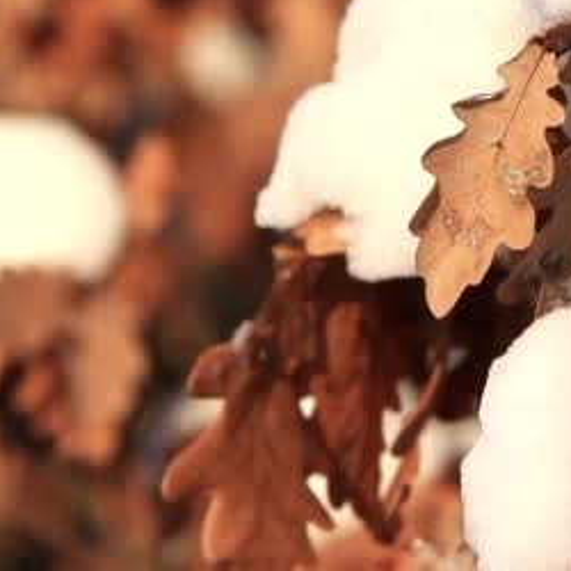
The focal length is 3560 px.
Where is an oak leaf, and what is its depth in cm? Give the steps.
Pixel: (487, 179)
Opposite edges: (430, 307), (544, 46)
Span in pixels = sqrt((544 - 430)^2 + (307 - 46)^2) = 285 px
True span ≈ 9.0 cm
Depth = focal length * true span / span in pixels = 3560 * 9.0 / 285 = 112.4 cm
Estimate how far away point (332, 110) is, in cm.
125.4
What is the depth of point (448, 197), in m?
1.136
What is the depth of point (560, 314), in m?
1.125
